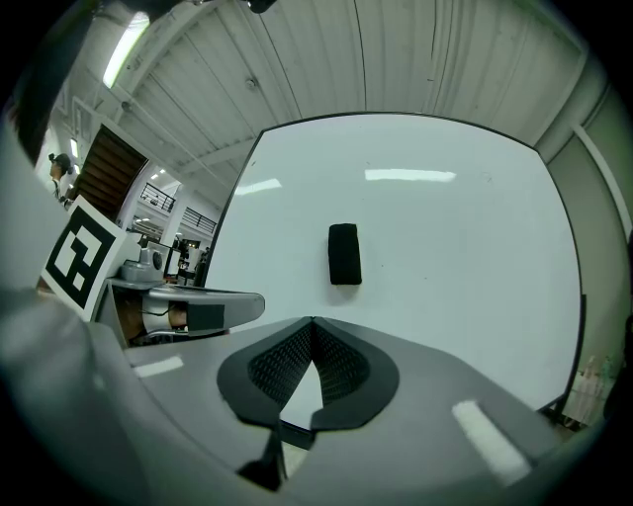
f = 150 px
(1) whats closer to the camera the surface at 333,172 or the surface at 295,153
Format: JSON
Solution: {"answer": "surface at 333,172"}
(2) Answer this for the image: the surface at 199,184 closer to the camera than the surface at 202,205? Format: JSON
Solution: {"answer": true}
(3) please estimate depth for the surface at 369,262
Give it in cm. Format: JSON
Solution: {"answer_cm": 25.6}
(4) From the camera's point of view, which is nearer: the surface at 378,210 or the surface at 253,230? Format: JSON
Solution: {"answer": "surface at 378,210"}
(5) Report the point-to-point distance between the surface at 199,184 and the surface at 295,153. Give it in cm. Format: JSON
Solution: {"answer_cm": 299.9}
